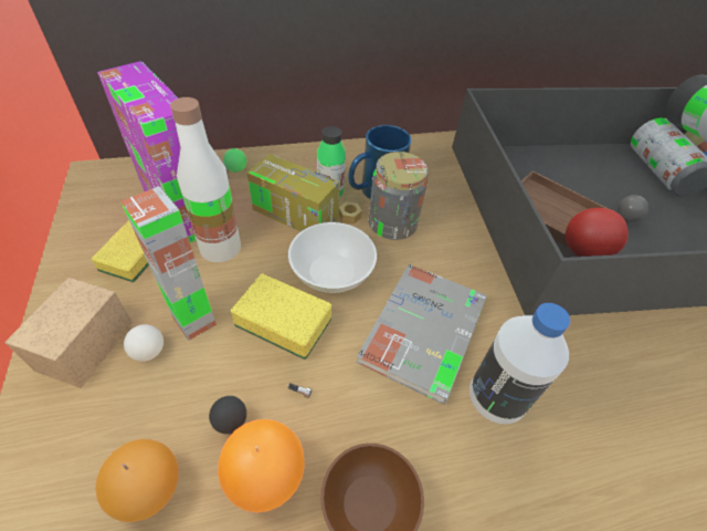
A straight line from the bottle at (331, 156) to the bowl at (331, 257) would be 15.8 centimetres long.
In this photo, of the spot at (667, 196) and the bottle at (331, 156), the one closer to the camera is the bottle at (331, 156).
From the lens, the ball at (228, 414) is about 46.4 centimetres away.
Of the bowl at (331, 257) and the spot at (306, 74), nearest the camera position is the bowl at (331, 257).
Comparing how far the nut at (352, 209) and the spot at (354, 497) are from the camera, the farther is the nut at (352, 209).
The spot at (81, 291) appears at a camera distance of 52.0 centimetres.
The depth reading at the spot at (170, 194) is 59.2 centimetres.
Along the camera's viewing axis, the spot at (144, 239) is 42.2 centimetres out.
